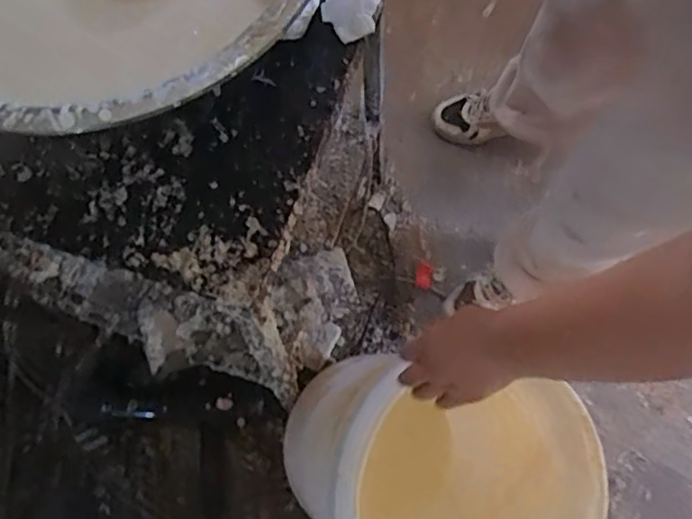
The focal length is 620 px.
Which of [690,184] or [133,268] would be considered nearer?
[690,184]

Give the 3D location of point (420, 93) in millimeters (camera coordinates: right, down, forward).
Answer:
(151, -336, 1224)

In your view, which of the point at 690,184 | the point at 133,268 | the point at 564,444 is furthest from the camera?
the point at 564,444

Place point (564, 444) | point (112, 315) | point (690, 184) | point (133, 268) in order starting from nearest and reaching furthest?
point (690, 184) < point (133, 268) < point (564, 444) < point (112, 315)

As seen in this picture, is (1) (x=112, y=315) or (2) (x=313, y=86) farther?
(1) (x=112, y=315)

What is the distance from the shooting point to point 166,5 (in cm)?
54.5

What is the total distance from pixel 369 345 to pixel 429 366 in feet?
1.77

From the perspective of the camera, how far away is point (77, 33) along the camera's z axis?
0.53 metres

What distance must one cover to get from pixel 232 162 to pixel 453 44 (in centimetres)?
79.6

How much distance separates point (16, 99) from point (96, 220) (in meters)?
0.14

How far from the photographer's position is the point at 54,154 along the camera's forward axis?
0.62 metres

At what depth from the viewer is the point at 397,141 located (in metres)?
1.19

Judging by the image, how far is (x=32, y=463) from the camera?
1026mm

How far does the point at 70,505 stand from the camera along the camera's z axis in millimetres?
1047

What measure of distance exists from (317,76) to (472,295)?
1.751 feet

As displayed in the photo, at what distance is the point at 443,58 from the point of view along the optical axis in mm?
1240

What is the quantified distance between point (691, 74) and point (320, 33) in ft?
1.15

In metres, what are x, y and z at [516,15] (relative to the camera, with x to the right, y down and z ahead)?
(0.354, -0.505, 1.239)

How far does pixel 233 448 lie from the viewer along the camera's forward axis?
3.317ft

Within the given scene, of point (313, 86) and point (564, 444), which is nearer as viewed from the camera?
point (313, 86)

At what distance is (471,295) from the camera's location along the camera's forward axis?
1035 millimetres

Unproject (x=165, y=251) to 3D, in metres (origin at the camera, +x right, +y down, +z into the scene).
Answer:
(-0.167, -0.009, 0.591)

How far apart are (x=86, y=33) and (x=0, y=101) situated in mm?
98
